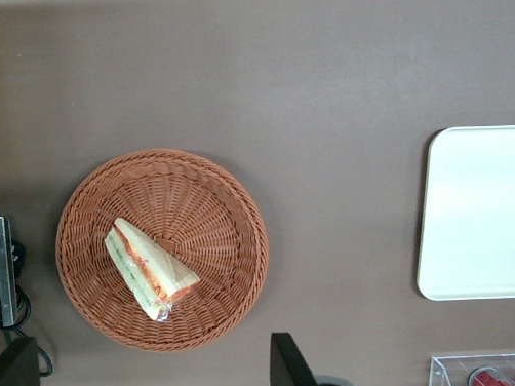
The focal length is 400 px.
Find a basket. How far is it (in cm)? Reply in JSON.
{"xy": [219, 189], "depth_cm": 55.4}
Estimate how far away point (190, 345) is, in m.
0.58
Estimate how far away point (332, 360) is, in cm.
64.7
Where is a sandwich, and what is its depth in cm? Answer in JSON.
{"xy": [148, 269], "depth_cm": 51.3}
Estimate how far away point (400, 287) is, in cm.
62.0
